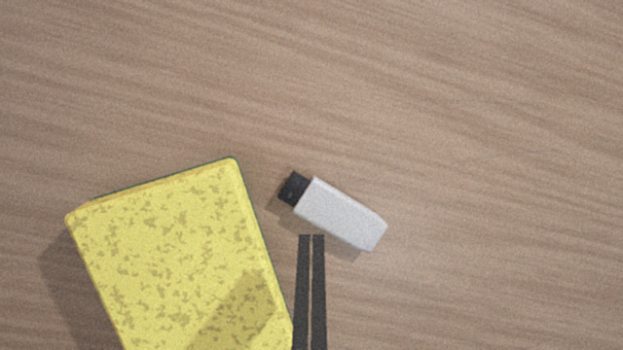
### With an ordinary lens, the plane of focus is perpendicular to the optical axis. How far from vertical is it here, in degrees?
Approximately 76°

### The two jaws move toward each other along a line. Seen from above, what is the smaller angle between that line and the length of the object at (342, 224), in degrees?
Approximately 32°

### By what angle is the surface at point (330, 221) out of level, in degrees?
Approximately 0°

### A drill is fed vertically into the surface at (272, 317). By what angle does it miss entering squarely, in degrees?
Approximately 0°

